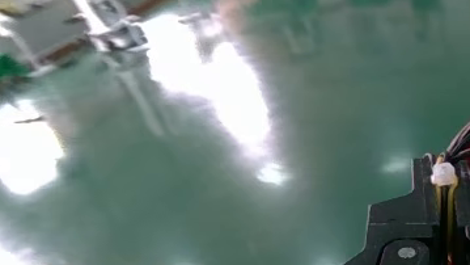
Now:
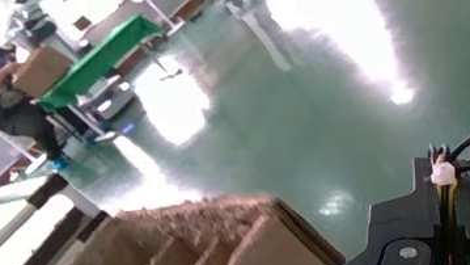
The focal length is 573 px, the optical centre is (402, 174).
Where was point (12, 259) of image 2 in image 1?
out of view
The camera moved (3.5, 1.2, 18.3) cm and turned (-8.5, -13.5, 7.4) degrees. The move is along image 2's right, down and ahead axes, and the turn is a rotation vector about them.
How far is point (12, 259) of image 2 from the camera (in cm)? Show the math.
Same point in image 1: out of view, so can't triangulate
Depth ≈ 109.2 cm
